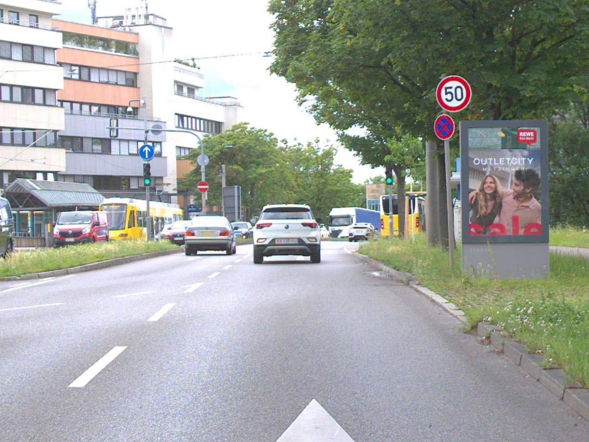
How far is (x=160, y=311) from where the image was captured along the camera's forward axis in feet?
61.7

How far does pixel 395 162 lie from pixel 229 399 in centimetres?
4186

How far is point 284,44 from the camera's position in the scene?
3576cm

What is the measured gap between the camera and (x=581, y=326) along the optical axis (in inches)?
526

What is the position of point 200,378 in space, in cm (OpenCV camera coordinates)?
(-75, 125, 1212)

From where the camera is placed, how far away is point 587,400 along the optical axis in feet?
33.2

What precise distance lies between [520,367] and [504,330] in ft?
6.20

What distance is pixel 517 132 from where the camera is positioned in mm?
24112

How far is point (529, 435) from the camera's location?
9245mm

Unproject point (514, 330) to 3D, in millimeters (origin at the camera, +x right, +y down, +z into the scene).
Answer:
(2065, 1021, 14182)

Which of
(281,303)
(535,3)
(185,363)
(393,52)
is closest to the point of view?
(185,363)

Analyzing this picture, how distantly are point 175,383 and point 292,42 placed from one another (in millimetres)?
24680

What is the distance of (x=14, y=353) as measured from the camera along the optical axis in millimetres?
14121

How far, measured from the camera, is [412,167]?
171 ft

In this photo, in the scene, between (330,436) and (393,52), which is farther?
(393,52)

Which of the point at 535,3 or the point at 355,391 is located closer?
the point at 355,391

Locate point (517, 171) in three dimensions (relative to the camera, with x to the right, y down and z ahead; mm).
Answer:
(3546, -776, 24095)

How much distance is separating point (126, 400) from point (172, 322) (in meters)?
6.45

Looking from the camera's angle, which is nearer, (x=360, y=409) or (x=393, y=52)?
(x=360, y=409)

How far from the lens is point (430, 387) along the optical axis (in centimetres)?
1137

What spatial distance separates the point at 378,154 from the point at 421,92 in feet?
52.9

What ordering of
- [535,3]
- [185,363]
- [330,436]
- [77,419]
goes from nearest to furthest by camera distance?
[330,436]
[77,419]
[185,363]
[535,3]

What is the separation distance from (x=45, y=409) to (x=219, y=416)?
1238 mm
